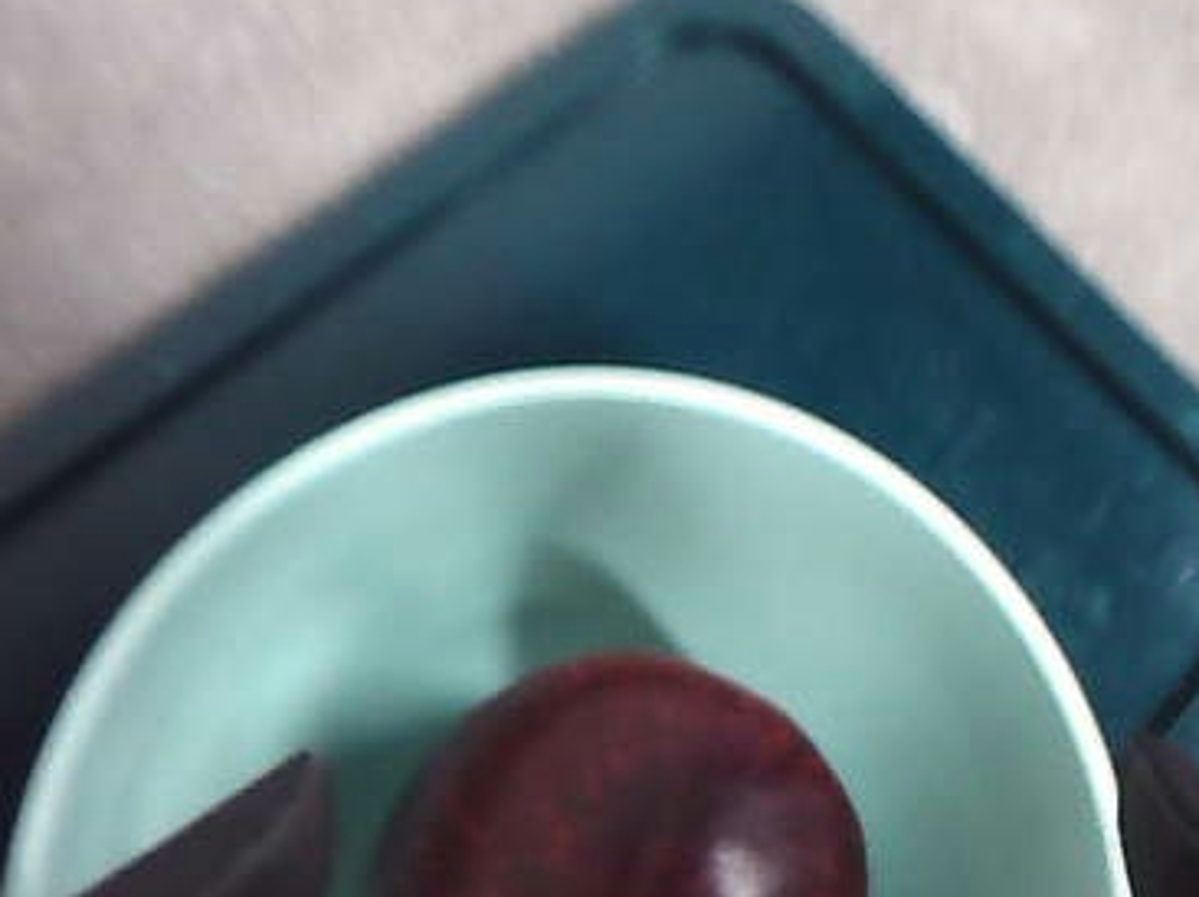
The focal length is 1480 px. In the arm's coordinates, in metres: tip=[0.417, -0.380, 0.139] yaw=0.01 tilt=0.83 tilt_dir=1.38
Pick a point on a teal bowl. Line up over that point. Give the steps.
Teal bowl: pixel (506, 525)
Spot straight below the gripper: (667, 866)
Error right in the image ≈ -0.017 m
Error up in the image ≈ 0.050 m
Image right, in the arm's axes = (cos(yaw), sin(yaw)) = (cos(0.01), sin(0.01)) = (1.000, 0.010)
Image up, in the arm's axes = (-sin(yaw), cos(yaw)) = (-0.010, 1.000)
Move = error right × image right + error up × image up = -0.017 × (1.000, 0.010) + 0.050 × (-0.010, 1.000) = (-0.018, 0.050) m
Goal = tip + move = (0.417, -0.380) + (-0.018, 0.050) = (0.399, -0.330) m
Length of the move = √((-0.018)² + 0.050²) = 0.053 m
Lined up before moving (within 0.02 m)? 0.053 ≥ 0.02, so no
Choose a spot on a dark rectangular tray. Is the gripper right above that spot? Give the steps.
Dark rectangular tray: pixel (696, 191)
Spot straight below the gripper: (667, 866)
Error right in the image ≈ 0.012 m
Error up in the image ≈ 0.124 m
Image right, in the arm's axes = (cos(yaw), sin(yaw)) = (cos(0.01), sin(0.01)) = (1.000, 0.010)
Image up, in the arm's axes = (-sin(yaw), cos(yaw)) = (-0.010, 1.000)
Move = error right × image right + error up × image up = 0.012 × (1.000, 0.010) + 0.124 × (-0.010, 1.000) = (0.011, 0.124) m
Goal = tip + move = (0.417, -0.380) + (0.011, 0.124) = (0.428, -0.256) m
Length of the move = √(0.011² + 0.124²) = 0.124 m
Lined up (within 0.02 m)? 0.124 ≥ 0.02, so no
